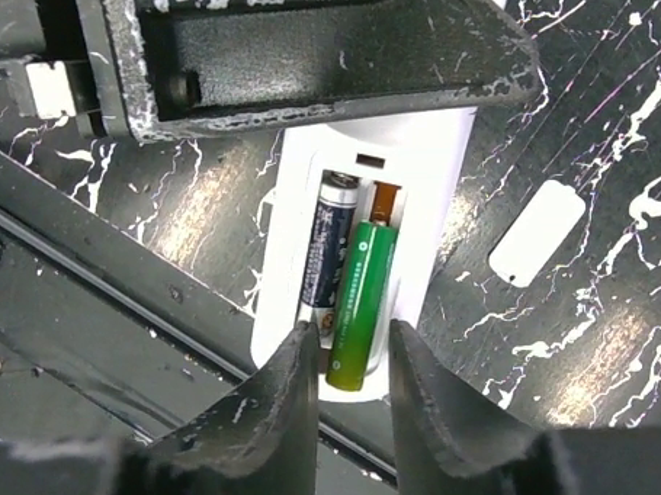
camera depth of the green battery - 142 millimetres
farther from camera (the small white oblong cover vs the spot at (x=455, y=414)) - the small white oblong cover
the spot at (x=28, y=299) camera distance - 362 millimetres
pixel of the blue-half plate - not in the image
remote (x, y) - (x=436, y=196)
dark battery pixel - (x=329, y=248)
